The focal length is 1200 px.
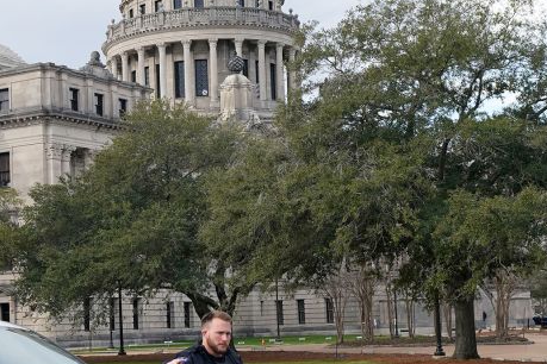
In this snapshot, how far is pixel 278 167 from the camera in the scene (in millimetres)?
40595

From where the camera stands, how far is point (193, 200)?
53.2 metres

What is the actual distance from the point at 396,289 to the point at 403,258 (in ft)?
16.1

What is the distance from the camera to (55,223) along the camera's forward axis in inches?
2153

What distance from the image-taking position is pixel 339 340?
2426 inches

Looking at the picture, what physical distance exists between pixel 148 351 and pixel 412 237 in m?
32.0

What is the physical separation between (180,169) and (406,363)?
64.2 feet

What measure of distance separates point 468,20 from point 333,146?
5876 millimetres

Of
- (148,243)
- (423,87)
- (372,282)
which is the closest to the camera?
(423,87)

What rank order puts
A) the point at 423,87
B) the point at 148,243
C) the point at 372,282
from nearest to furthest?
the point at 423,87
the point at 148,243
the point at 372,282

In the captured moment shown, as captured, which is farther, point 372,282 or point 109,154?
point 372,282

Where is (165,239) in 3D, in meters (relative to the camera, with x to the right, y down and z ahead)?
(-4.55, 2.42, 50.46)

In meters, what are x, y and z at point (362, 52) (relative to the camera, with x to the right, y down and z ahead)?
(2.93, -4.29, 41.25)

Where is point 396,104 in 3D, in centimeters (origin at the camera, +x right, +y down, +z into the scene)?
(388, -247, 3958)

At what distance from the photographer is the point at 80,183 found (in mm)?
57360

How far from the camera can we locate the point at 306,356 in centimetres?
5005

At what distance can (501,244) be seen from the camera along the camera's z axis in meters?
35.2

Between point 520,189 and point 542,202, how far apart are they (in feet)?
14.3

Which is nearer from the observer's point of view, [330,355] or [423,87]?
[423,87]

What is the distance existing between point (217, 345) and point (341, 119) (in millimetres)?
31350

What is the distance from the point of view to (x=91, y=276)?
1953 inches

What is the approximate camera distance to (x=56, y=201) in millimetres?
55129
